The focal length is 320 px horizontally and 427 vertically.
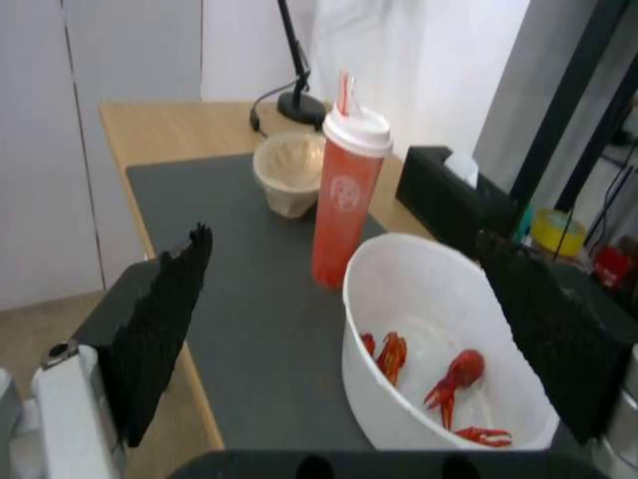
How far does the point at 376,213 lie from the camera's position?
684mm

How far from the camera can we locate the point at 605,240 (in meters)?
2.328

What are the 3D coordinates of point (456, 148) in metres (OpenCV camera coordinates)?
(0.341, -0.168, 0.801)

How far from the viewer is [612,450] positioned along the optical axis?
74 millimetres

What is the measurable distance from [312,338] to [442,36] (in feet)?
2.238

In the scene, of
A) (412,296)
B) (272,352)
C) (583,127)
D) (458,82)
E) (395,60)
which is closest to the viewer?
(272,352)

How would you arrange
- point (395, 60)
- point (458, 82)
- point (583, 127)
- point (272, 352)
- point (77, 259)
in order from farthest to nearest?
point (77, 259) > point (583, 127) > point (395, 60) > point (458, 82) > point (272, 352)

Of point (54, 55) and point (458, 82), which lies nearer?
point (458, 82)

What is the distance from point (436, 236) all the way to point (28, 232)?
1.337 m

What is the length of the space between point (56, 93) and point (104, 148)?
0.176 m

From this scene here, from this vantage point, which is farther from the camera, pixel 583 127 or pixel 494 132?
pixel 583 127

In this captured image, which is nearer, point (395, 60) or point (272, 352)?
point (272, 352)

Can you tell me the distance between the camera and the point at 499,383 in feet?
1.273

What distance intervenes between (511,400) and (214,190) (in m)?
0.513

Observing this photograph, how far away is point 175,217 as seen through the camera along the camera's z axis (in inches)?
20.32

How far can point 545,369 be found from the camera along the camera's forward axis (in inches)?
3.64

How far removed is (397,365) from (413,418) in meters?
0.113

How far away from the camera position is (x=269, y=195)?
554mm

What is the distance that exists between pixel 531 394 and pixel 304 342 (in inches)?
10.18

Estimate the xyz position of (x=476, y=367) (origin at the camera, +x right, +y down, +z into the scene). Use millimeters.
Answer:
(197, 122, 404)

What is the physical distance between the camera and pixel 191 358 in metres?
0.364

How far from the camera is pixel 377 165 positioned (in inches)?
15.69

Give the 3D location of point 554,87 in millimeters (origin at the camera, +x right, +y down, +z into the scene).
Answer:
(611, -294, 831)
